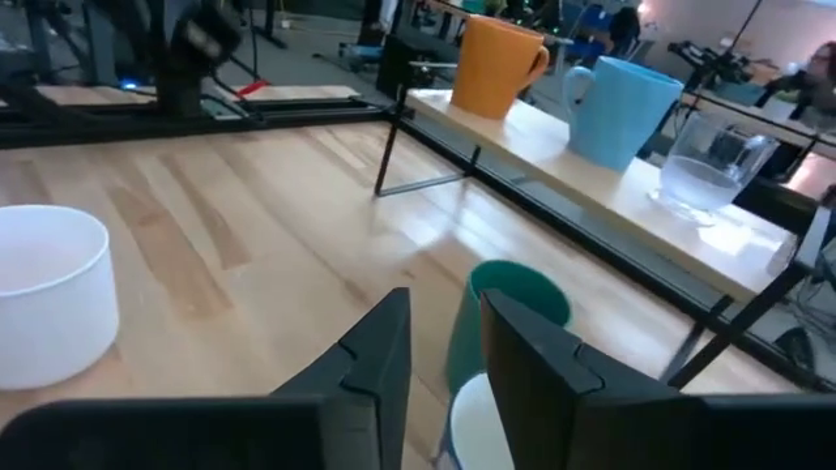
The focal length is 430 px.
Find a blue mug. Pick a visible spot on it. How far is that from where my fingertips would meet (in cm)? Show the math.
Where the fingertips would meet: at (457, 304), depth: about 10.9 cm
Blue mug: at (631, 95), depth: about 41.6 cm
Ahead = object depth - fingertip depth = 41.6 - 10.9 = 30.7 cm
Right of the fingertips: about 20.1 cm
Down from the fingertips: about -15.3 cm
Distance = sqrt(ahead^2 + right^2 + down^2) = sqrt(30.7^2 + 20.1^2 + (-15.3)^2) = 39.8 cm
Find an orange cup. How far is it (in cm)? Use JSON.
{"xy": [503, 58], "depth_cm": 45.6}
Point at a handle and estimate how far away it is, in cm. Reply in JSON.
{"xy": [579, 72], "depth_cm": 43.8}
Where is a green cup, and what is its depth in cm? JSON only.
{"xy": [524, 285], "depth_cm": 34.2}
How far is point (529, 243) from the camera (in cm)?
58.1
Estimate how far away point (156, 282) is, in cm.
36.2
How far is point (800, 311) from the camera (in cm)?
240.6
